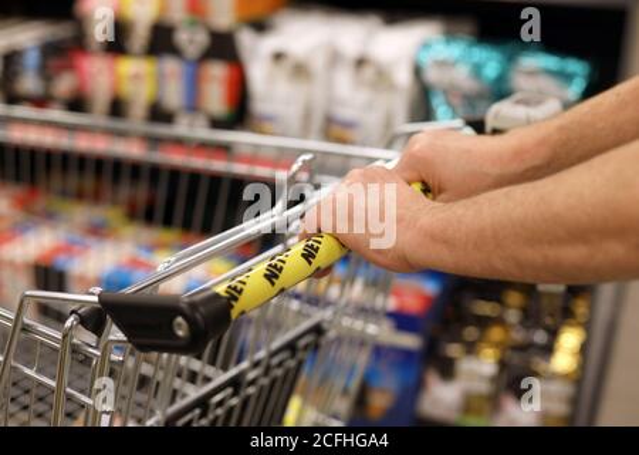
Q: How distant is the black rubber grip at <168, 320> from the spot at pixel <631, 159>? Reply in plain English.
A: Straight-line distance, the spot at pixel <631, 159> to the black rubber grip at <168, 320>: 44.5 cm.
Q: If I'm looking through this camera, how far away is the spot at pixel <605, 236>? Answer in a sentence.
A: The depth of the spot at pixel <605, 236> is 112.5 cm.
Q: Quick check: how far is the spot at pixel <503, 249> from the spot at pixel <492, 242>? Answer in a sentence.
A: The distance from the spot at pixel <503, 249> to the spot at pixel <492, 242> is 1.3 cm.
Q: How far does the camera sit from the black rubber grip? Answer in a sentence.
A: From the lens, the black rubber grip is about 109.1 cm away.
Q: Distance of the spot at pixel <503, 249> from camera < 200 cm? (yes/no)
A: Yes
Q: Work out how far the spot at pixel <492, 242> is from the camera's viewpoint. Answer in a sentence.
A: The range from the camera to the spot at pixel <492, 242> is 119.1 cm.
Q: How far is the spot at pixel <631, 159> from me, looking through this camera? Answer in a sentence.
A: The distance from the camera to the spot at pixel <631, 159> is 111.6 cm.
